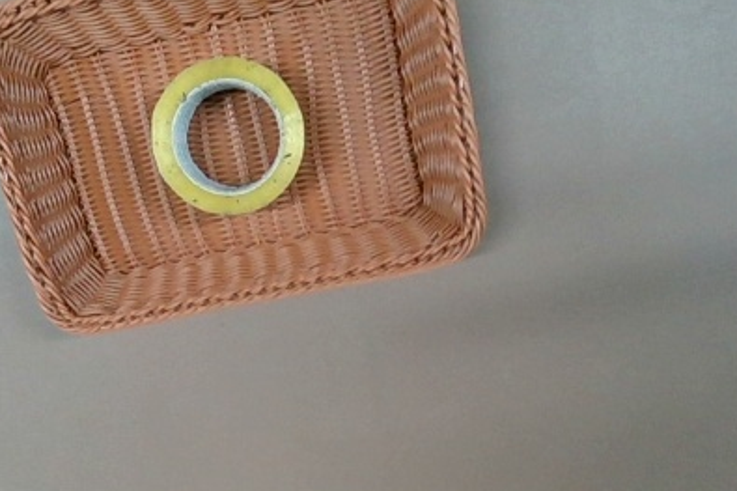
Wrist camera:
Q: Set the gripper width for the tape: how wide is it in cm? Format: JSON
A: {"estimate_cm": 11}
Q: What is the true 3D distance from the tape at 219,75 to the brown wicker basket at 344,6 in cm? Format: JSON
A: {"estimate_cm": 12}
